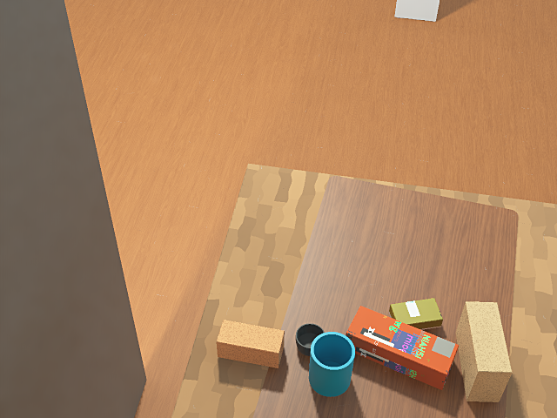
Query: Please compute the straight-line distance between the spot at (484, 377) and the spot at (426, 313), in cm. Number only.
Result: 15.3
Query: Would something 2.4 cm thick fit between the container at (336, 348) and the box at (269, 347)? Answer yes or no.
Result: Yes
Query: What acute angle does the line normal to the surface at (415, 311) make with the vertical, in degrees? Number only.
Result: 0
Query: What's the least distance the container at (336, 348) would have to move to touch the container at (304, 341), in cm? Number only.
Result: 1.0
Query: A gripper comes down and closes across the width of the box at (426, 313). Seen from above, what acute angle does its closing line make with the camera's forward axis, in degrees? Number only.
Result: 10
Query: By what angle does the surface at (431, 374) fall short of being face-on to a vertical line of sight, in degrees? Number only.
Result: 89
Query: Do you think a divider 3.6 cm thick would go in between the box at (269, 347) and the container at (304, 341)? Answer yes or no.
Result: No
